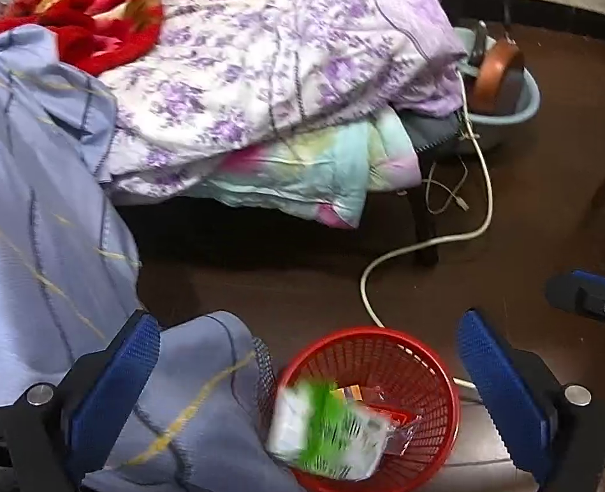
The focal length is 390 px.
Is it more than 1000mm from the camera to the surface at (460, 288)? nope
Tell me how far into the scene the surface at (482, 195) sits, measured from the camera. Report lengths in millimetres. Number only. 755
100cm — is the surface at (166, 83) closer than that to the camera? yep
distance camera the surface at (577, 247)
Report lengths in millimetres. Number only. 666
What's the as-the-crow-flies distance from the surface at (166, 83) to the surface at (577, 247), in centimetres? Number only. 80.4
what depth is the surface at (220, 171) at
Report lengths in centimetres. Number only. 46.9
